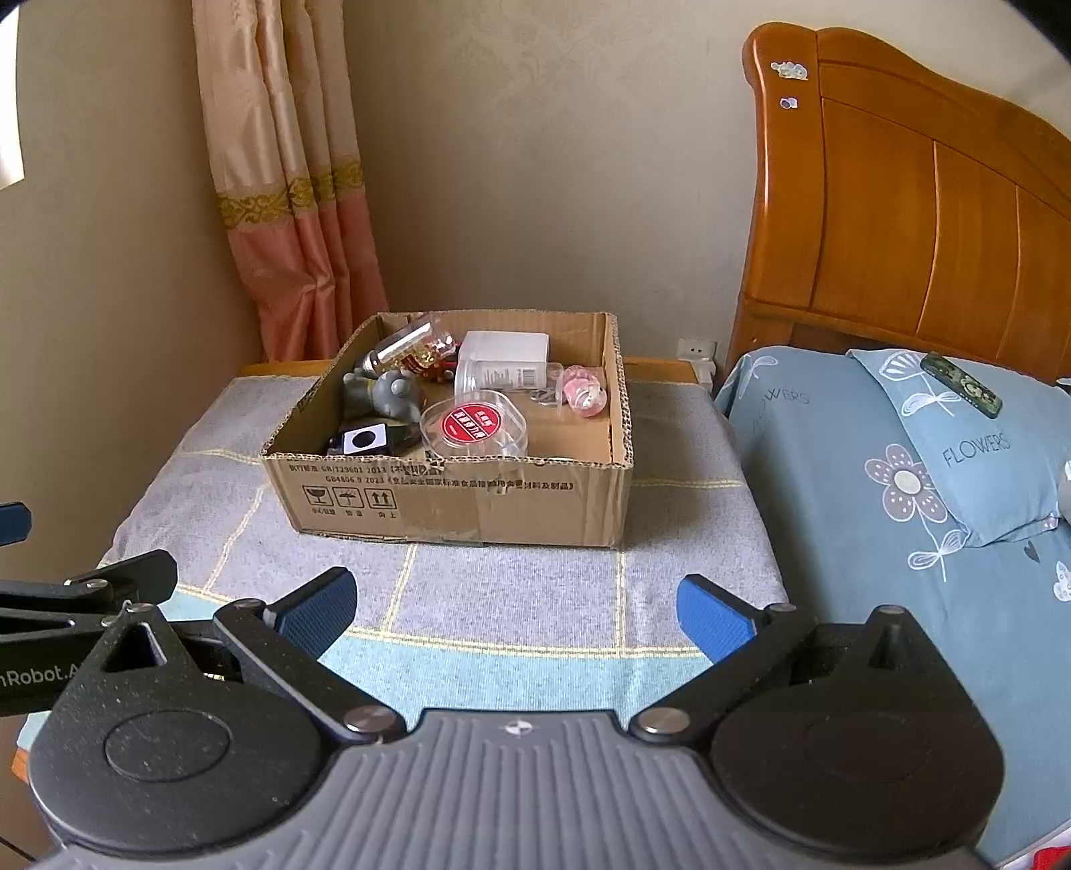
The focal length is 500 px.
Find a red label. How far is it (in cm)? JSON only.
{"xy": [474, 421], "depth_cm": 37.2}
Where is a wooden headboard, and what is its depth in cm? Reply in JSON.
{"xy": [912, 215], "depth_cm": 59.8}
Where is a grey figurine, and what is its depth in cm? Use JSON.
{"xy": [395, 397], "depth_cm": 41.9}
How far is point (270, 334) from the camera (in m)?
0.81
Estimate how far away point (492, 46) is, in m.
0.70
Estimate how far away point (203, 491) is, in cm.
39.2
